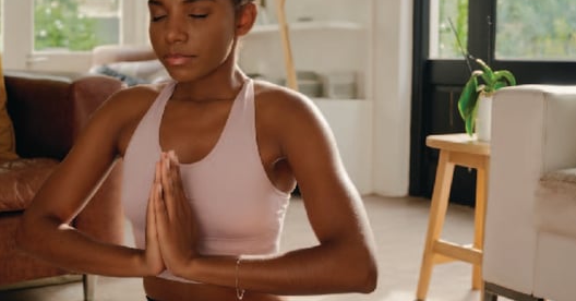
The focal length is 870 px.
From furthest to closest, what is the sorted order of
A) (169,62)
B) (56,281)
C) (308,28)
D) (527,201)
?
(308,28)
(56,281)
(527,201)
(169,62)

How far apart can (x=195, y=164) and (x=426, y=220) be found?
9.93 feet

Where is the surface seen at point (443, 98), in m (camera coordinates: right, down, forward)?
(0.83, -0.28, 4.83)

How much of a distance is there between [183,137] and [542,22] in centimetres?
335

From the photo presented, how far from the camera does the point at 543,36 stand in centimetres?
435

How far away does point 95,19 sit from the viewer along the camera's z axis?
5512 mm

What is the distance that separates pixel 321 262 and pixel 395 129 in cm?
378

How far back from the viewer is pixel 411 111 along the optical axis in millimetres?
4973

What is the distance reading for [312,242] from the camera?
11.8 ft

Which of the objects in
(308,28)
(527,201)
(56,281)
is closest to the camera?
(527,201)

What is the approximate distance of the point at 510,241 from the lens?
2408 mm

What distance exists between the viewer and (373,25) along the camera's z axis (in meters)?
5.04

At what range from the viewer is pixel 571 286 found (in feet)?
7.43

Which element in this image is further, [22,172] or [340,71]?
[340,71]

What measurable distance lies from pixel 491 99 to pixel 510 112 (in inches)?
12.3

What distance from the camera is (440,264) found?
327 cm

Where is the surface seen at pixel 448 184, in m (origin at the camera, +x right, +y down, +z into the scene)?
(0.51, 0.11, 2.88)

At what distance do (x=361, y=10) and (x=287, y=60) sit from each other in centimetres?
63

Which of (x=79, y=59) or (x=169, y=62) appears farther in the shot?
(x=79, y=59)

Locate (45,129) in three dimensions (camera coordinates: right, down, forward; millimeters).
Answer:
(-793, -71, 2784)

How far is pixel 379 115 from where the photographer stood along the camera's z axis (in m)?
5.05

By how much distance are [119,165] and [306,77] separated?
2617 millimetres

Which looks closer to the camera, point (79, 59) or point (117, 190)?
point (117, 190)
